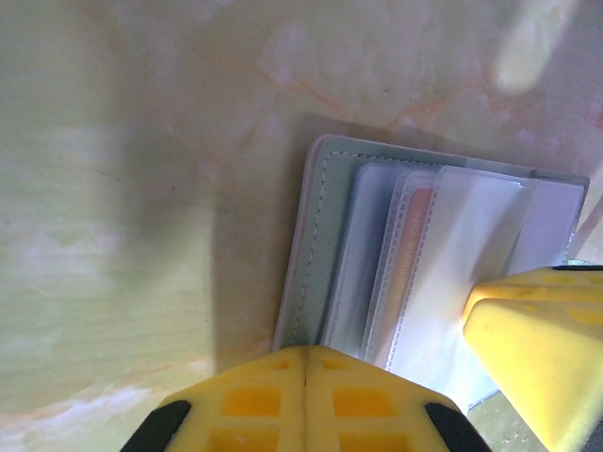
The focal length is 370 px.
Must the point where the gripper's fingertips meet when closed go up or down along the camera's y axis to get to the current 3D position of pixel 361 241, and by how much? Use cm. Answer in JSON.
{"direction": "up", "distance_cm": 2.6}

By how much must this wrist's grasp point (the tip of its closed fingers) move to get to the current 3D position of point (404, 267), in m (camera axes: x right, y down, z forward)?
(0.026, -0.019, 0.003)

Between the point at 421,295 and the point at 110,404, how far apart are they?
81 millimetres

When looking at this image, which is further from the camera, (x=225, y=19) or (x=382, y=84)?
(x=382, y=84)

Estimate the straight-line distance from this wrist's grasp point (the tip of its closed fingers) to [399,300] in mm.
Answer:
28

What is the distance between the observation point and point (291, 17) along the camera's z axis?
7.1 centimetres

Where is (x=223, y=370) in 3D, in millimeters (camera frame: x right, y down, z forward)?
(-18, 33, 84)

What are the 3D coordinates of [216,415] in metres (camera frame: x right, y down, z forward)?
(-0.014, 0.031, 0.061)

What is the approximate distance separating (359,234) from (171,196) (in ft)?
0.145

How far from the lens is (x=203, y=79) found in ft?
0.211

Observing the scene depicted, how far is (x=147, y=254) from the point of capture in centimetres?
6.7

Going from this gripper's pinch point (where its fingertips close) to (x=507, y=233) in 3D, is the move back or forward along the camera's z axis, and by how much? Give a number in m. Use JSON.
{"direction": "forward", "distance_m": 0.031}

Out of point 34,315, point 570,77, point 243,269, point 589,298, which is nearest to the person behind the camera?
point 34,315

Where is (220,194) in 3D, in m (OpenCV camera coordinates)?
(-0.016, -0.006, 0.072)

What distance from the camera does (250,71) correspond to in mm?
69

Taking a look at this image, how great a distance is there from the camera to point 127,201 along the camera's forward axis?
63 mm

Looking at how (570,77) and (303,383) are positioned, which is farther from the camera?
(570,77)

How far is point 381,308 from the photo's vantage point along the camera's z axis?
0.324 ft

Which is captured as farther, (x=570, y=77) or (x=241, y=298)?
(x=570, y=77)

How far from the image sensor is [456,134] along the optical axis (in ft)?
0.361

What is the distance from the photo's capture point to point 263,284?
0.084m

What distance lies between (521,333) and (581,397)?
18 millimetres

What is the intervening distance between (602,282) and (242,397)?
0.399ft

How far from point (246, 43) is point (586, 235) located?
0.716 ft

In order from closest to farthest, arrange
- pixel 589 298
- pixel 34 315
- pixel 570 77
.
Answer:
pixel 34 315 → pixel 589 298 → pixel 570 77

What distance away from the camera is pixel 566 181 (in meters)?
0.157

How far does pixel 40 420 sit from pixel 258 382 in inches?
1.51
